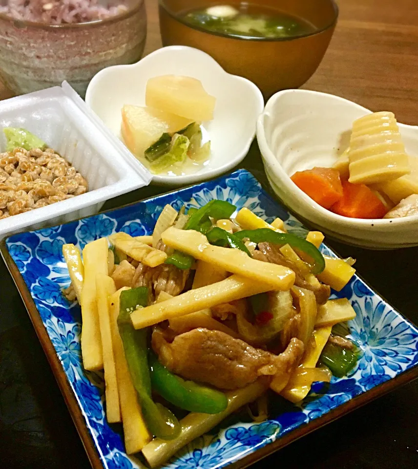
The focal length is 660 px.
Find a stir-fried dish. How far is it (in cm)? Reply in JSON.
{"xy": [207, 322], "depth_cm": 28.3}
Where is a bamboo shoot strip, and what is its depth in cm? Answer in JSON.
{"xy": [127, 388], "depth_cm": 27.2}
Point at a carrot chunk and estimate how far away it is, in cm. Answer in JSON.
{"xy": [359, 202], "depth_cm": 35.9}
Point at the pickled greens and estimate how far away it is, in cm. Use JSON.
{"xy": [171, 154], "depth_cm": 40.7}
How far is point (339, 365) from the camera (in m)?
0.30
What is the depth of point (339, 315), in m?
0.31
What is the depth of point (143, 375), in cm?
26.8
